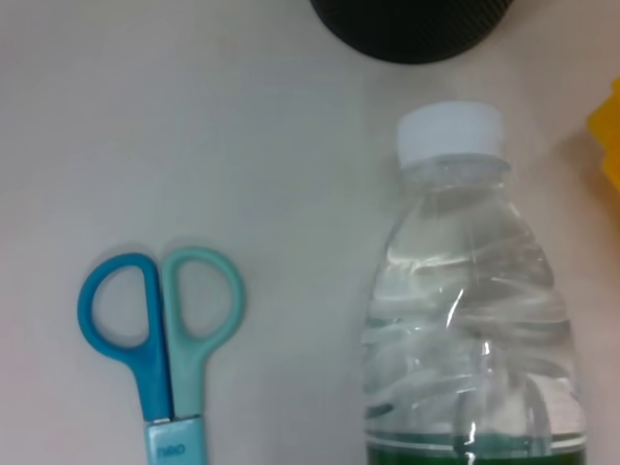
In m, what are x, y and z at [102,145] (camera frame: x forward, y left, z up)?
(0.219, 0.071, 0.030)

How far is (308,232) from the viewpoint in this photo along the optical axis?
0.21m

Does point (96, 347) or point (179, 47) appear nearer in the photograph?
point (96, 347)

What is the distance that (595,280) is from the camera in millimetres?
212

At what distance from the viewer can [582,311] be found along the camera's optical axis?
0.688 ft

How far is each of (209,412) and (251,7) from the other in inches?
5.57

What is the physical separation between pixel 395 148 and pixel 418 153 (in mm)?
27

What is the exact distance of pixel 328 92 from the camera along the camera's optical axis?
0.22m

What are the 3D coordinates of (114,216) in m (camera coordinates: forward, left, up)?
(0.215, 0.066, 0.005)

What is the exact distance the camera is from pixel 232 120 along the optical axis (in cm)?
22.2

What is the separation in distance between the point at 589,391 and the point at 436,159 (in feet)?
0.30

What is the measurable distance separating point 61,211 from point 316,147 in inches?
3.49

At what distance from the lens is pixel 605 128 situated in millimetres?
190

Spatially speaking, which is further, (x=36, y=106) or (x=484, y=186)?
(x=36, y=106)

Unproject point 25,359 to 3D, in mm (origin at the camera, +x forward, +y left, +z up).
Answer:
(205, 91, -41)

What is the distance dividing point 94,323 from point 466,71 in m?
0.15

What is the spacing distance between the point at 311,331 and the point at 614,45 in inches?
5.88

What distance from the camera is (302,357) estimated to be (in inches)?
8.10

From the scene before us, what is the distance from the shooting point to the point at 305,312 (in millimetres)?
209

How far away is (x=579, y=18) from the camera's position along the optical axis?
0.23m

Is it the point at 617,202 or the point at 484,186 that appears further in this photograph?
the point at 617,202
